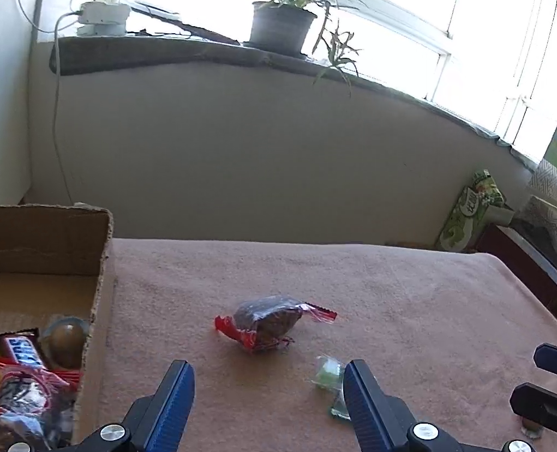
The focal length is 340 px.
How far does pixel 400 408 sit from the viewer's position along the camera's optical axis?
0.265ft

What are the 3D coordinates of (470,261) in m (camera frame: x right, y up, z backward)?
(0.291, -0.043, -0.448)

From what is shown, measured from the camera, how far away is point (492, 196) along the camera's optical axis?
87.4cm

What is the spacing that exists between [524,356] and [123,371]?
0.398 m

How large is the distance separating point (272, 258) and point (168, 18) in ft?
3.215

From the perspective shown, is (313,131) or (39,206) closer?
(39,206)

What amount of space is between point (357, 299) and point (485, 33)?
204.5 centimetres

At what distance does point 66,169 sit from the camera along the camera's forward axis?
60.0 centimetres

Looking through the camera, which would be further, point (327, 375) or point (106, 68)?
point (106, 68)

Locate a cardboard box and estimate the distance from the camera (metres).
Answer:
(3, 240), 0.208 metres

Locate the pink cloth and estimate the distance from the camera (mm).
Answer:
(385, 300), 315 mm

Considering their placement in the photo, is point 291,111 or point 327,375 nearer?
point 327,375

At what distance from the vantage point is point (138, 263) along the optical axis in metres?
0.274

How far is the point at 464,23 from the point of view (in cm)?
141.7

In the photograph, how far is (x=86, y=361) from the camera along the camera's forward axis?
120 millimetres

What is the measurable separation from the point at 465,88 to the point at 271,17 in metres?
1.548

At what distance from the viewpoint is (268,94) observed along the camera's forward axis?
2.187 ft

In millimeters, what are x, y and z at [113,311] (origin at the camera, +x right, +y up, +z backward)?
(-123, -60, -221)

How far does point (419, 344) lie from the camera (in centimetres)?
27.0
